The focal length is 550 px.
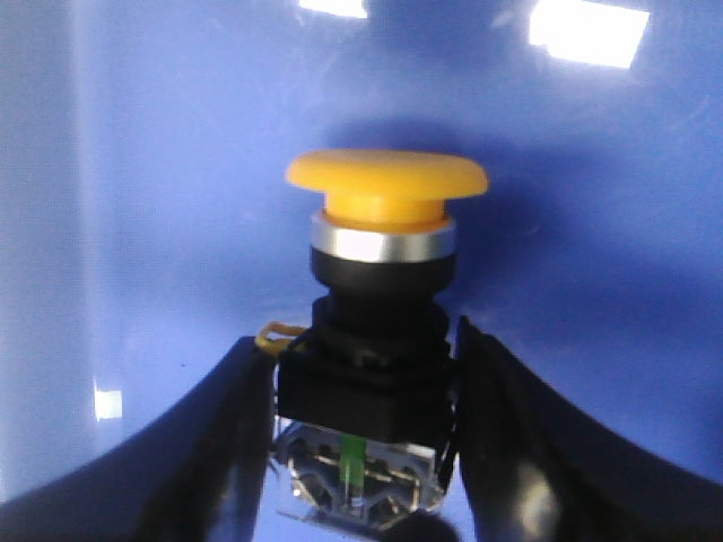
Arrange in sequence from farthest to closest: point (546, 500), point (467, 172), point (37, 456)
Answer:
point (37, 456) → point (467, 172) → point (546, 500)

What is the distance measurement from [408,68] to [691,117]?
0.06m

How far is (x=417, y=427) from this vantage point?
104 millimetres

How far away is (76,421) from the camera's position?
0.17m

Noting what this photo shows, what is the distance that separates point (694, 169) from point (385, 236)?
2.80 inches

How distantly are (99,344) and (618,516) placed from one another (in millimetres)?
149

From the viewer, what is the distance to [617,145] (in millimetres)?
120

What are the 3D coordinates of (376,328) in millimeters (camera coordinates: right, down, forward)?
(3, 15, 104)

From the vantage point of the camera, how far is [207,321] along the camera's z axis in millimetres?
162

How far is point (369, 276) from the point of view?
0.10m

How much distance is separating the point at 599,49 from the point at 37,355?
0.519ft

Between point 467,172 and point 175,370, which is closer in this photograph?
point 467,172

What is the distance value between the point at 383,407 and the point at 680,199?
0.260 ft

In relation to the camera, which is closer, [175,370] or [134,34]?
[134,34]

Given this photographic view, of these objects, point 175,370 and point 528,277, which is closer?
point 528,277

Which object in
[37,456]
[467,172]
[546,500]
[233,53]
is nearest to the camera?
[546,500]

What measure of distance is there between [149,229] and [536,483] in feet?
0.38

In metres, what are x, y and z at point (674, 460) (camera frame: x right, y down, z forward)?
(0.083, 0.057, 0.148)

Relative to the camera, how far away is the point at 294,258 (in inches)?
5.80

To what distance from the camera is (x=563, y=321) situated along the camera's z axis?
139 mm

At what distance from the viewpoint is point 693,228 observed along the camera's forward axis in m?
0.12

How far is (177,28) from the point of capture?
0.422 ft

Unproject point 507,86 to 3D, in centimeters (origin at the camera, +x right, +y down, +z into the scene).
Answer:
(3.1, -3.4, 12.0)
